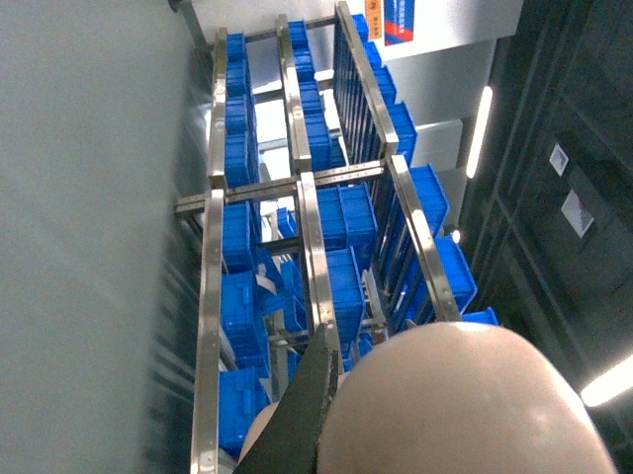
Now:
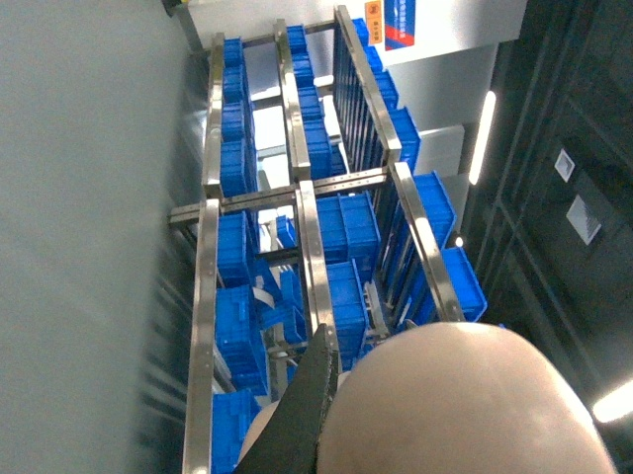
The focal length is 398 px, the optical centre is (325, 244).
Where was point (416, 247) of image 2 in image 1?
[413, 239]
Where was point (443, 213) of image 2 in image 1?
[437, 204]
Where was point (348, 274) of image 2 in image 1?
[347, 260]
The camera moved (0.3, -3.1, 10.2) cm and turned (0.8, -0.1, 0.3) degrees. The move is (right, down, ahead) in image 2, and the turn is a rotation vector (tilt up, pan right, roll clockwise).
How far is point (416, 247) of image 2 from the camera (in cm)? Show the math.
In image 1: (413, 239)
Lens distortion: small
Without the rotation = (413, 239) rotated by (-0.8, 0.1, -0.3) degrees = (414, 244)
Parallax in y = 244 - 247 = -3 px, too small to triangulate
Depth ≈ 191.0 cm
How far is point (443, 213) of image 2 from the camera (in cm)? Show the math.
In image 1: (437, 204)
Lens distortion: small
Without the rotation = (437, 204) rotated by (-0.8, 0.1, -0.3) degrees = (437, 209)
Parallax in x = 437 - 443 = -6 px, too small to triangulate
Depth ≈ 202.2 cm
